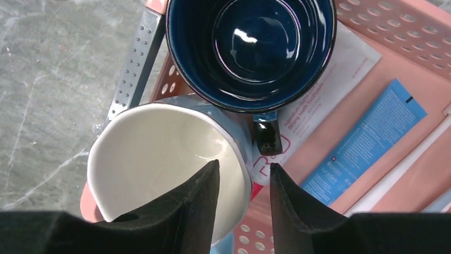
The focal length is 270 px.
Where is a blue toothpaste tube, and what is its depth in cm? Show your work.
Position in the image: (396, 112)
Edges: (348, 132), (375, 161)
Size in the image = √((375 - 348)² + (161 - 132)²) = 40 px
Real size ≈ 3.3 cm
Depth = focal length · real size / size in the image = 270 · 3.3 / 40 = 22.3 cm
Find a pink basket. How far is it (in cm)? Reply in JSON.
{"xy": [445, 60], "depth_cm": 19.0}
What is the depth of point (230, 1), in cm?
20.3
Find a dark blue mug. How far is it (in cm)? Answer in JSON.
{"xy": [251, 31], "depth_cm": 21.2}
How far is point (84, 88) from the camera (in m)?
0.239
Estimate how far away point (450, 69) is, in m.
0.201
